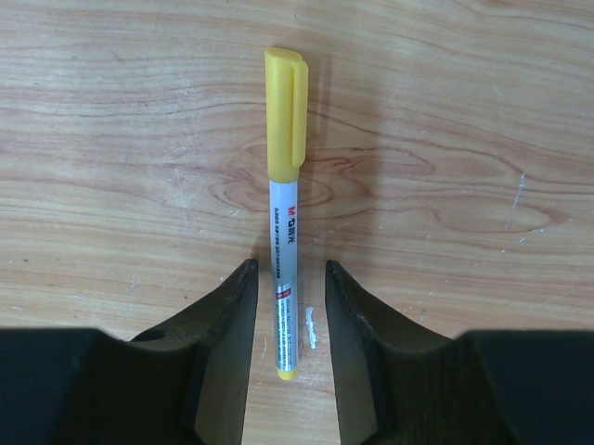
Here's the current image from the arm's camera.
Operator: Depth of the surface at (250, 163) from the viewer in mm? A rough figure will do. Reply in plain English.
Robot: 132 millimetres from the camera.
Operator: Depth of the surface at (389, 133) from the viewer in mm? A rough figure will do. Reply in plain English.
Robot: 125 millimetres from the camera.
Operator: Depth of the surface at (404, 257) from the viewer in mm? A rough figure will do. Reply in plain English.
Robot: 148 millimetres from the camera.
